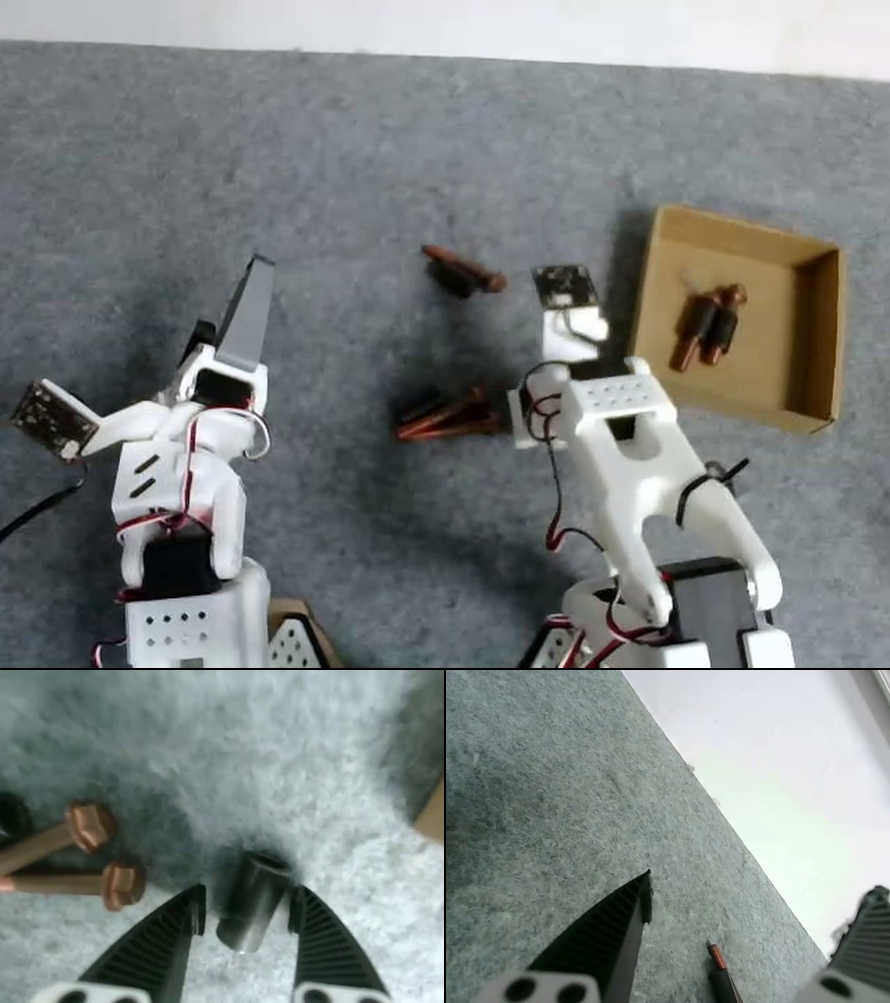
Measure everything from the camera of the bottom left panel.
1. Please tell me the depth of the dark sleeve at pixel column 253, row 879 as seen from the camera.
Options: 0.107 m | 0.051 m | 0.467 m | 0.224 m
0.107 m
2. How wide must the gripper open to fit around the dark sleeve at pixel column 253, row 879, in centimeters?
1.7 cm
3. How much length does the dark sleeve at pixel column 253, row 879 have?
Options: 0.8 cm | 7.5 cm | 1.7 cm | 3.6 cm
3.6 cm
